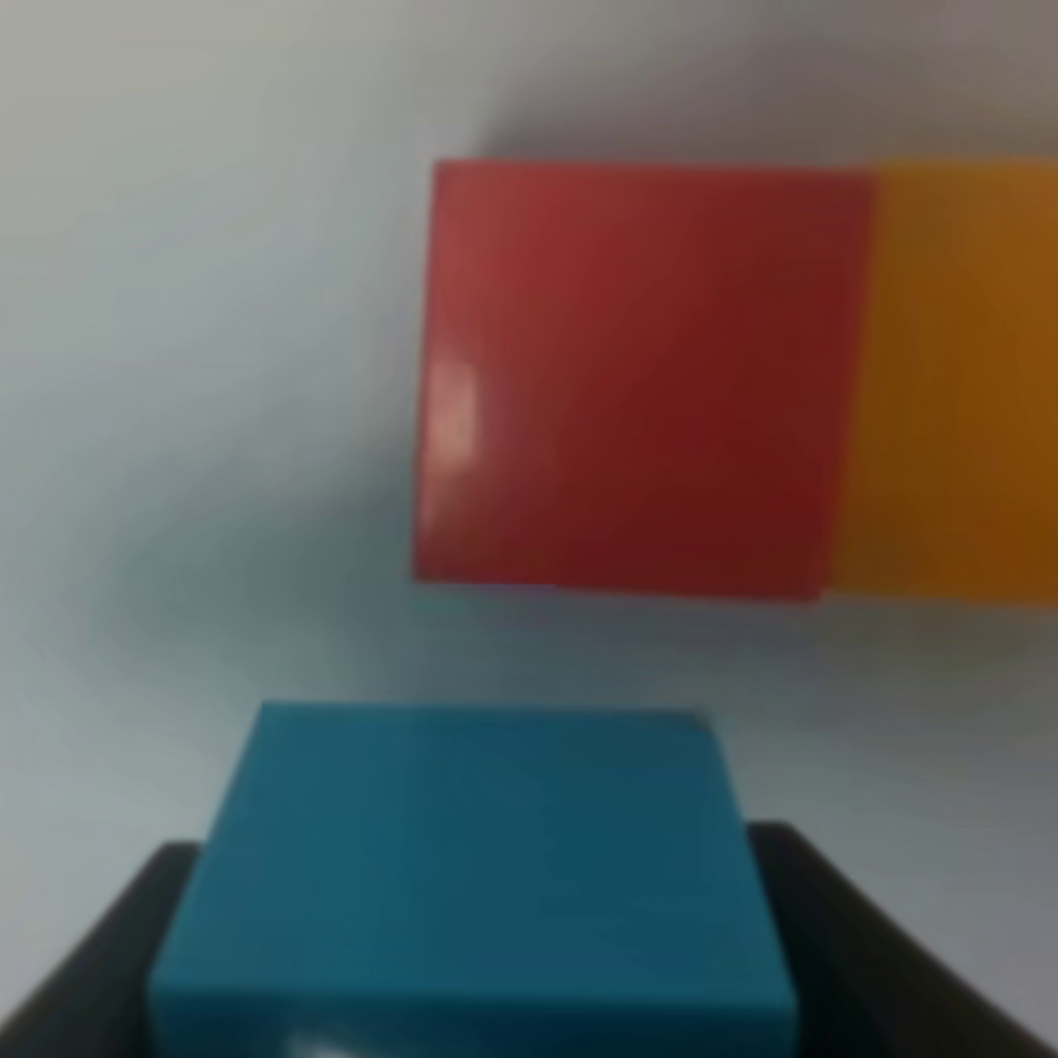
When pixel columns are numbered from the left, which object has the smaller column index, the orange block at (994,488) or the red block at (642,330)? the red block
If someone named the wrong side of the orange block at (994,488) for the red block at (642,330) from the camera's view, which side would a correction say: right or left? left
